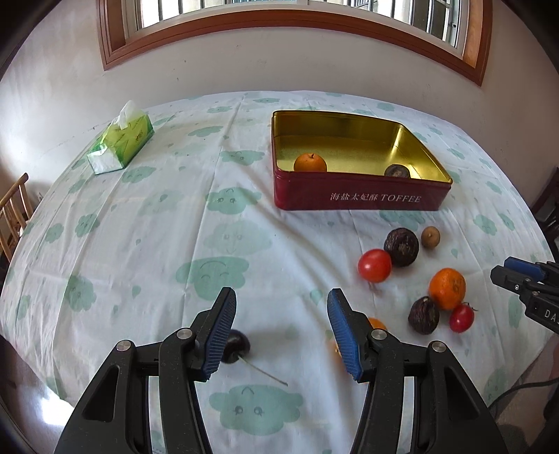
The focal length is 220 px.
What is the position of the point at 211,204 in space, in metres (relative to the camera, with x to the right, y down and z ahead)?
(-0.082, -0.037, 0.243)

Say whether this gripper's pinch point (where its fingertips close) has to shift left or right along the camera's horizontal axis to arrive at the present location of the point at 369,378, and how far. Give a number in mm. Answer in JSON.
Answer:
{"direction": "right", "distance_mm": 33}

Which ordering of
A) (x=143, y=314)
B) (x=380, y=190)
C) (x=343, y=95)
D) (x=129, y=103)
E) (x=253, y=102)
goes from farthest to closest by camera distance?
(x=343, y=95) → (x=253, y=102) → (x=129, y=103) → (x=380, y=190) → (x=143, y=314)

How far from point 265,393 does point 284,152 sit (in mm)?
306

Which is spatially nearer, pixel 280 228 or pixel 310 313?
pixel 310 313

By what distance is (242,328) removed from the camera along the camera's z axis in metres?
0.161

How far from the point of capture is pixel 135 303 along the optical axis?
0.166m

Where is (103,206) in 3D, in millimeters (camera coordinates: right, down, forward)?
(-276, -46, 247)

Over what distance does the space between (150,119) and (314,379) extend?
651 mm

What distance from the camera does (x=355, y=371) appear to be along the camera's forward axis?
2.59 inches

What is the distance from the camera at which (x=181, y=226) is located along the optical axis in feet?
0.731

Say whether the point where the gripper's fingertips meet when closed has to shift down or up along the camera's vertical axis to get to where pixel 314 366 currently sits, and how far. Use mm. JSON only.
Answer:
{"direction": "down", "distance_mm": 65}

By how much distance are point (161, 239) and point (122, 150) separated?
232 mm

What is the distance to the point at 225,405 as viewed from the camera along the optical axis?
122mm

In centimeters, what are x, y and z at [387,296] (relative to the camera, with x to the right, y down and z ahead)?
(9.9, 5.5, 17.6)

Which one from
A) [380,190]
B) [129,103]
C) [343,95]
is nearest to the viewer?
[380,190]

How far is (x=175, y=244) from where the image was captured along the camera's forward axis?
0.208 metres

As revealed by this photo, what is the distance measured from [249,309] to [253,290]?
0.060ft

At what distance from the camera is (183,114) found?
44.1cm

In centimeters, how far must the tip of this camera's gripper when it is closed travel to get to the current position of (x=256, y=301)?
5.3

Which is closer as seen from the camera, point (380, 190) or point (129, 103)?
point (380, 190)

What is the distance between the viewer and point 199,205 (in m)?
0.243

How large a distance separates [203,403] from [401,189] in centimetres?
28.5

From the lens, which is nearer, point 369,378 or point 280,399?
point 369,378

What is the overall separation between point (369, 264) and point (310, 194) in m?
0.094

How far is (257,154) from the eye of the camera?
0.307 meters

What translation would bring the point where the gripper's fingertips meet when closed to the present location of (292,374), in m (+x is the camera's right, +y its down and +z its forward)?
(0.009, 0.070, 0.009)
